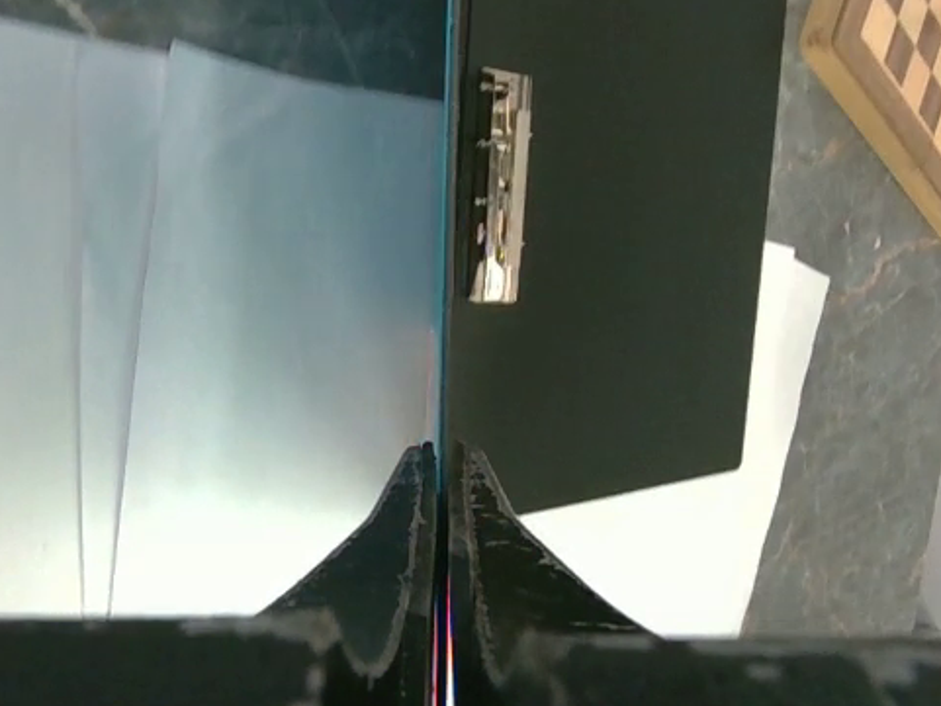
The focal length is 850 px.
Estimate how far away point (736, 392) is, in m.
0.511
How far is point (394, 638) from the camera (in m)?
0.070
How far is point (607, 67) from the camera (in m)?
0.406
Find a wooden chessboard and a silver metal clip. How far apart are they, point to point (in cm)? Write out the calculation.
Wooden chessboard: at (922, 73), depth ~ 55.6 cm
Silver metal clip: at (507, 87), depth ~ 36.4 cm
Difference across the image ~ 29.5 cm
Depth difference = 55.6 - 36.4 = 19.2 cm
Total distance = sqrt(difference across the image**2 + depth difference**2) = sqrt(29.5**2 + 19.2**2) = 35.2 cm
